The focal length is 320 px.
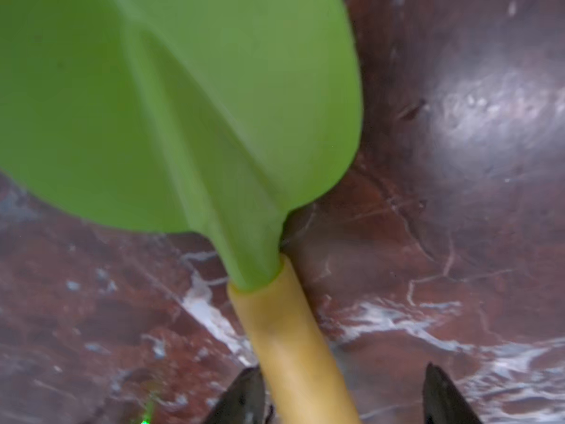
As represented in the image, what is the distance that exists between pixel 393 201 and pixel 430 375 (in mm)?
50

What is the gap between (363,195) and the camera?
2.94 inches

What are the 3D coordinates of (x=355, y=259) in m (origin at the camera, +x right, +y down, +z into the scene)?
(0.021, 0.013, 0.089)

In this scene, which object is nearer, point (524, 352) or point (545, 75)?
point (545, 75)

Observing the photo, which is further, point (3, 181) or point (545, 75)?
point (3, 181)

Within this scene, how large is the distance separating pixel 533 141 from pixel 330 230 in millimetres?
51

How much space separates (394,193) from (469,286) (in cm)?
4.3

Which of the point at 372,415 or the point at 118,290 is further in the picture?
the point at 372,415

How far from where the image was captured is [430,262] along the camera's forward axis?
0.09 metres

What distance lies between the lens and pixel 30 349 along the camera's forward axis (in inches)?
5.74

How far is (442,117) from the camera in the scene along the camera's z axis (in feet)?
0.19

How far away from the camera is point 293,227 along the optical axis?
8.5 cm

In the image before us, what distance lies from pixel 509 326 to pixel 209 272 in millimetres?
102

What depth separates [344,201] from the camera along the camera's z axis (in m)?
0.08

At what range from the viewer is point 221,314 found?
4.53 inches

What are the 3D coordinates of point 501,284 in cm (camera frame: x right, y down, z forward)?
(6.7, 2.1, 8.7)

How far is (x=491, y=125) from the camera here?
58mm
